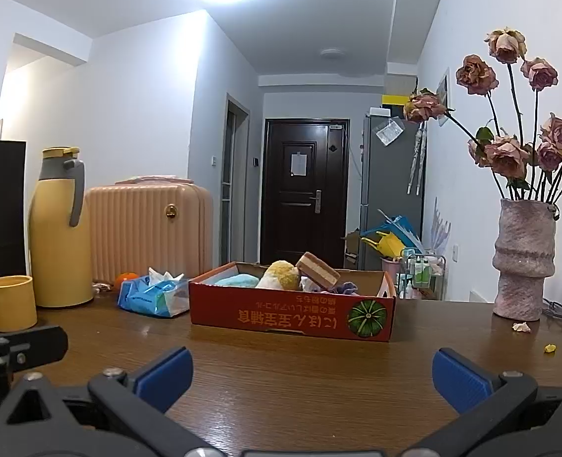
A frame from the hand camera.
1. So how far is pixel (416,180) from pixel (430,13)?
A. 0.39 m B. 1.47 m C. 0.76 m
B. 1.47 m
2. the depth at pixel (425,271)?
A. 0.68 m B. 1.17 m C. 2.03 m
C. 2.03 m
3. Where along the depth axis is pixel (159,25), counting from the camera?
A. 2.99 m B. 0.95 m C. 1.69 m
A. 2.99 m
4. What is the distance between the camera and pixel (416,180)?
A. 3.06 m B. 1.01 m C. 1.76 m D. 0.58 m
A. 3.06 m
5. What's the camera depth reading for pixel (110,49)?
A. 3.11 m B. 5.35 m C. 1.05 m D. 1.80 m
A. 3.11 m
